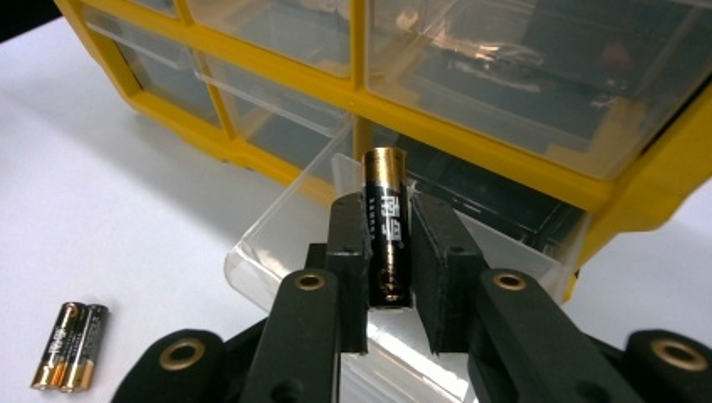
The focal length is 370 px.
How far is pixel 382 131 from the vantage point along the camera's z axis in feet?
0.632

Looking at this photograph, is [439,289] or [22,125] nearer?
[439,289]

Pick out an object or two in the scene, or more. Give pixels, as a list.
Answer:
- clear drawer [277,244]

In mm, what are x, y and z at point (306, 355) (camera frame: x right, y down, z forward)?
(-7, 22, 53)

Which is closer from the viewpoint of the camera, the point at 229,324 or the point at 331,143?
the point at 331,143

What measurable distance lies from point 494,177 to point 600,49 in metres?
0.079

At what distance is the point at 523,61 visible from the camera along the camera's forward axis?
0.125m

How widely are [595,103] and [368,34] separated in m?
0.089

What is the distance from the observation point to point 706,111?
0.102 m

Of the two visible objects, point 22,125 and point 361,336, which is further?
point 22,125

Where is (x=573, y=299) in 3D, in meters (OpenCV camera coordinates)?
(0.142, 0.063, 0.235)

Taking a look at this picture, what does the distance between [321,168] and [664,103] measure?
0.129 metres

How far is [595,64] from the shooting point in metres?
0.113

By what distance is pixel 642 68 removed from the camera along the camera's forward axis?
106mm

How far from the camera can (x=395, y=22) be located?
14.2cm

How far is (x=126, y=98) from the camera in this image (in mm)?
328

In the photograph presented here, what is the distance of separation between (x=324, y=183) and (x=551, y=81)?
4.17 inches

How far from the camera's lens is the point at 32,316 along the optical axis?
0.237 metres
